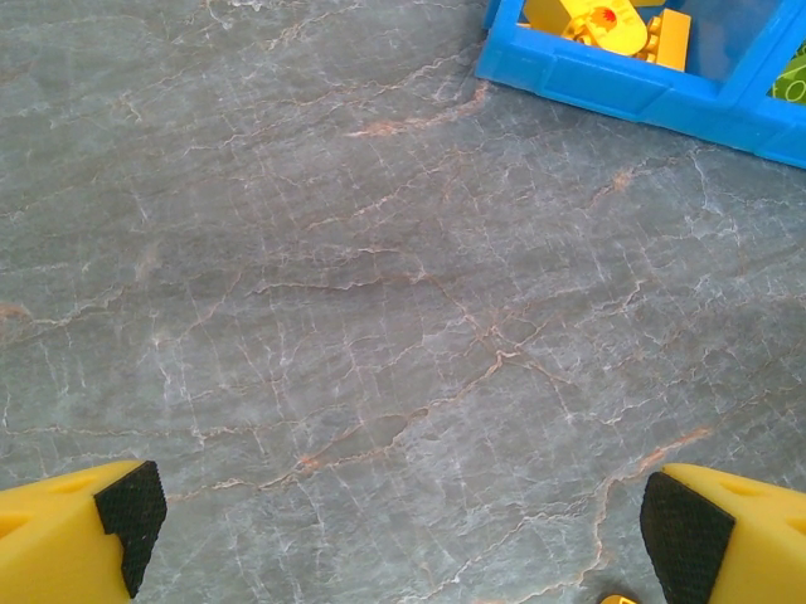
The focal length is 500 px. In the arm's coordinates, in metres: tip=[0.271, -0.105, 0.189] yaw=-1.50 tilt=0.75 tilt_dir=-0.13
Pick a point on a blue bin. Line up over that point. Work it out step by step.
Blue bin: at (743, 43)
Spot straight below the gripper: (347, 459)
Offset right in the image ~ 0.214 m
Offset up in the image ~ 0.223 m
Image right, in the arm's axes = (cos(yaw), sin(yaw)) = (cos(-1.50), sin(-1.50)) = (0.071, -0.997)
Image up, in the arm's axes = (-sin(yaw), cos(yaw)) = (0.997, 0.071)
Move = offset right * image right + offset up * image up = 0.214 * (0.071, -0.997) + 0.223 * (0.997, 0.071) = (0.238, -0.198) m
New position = tip + move = (0.271, -0.105) + (0.238, -0.198) = (0.509, -0.303) m
Distance to move = sqrt(0.238**2 + (-0.198)**2) = 0.310 m
Lined up to begin with (within 0.02 m)? 0.310 >= 0.02, so no
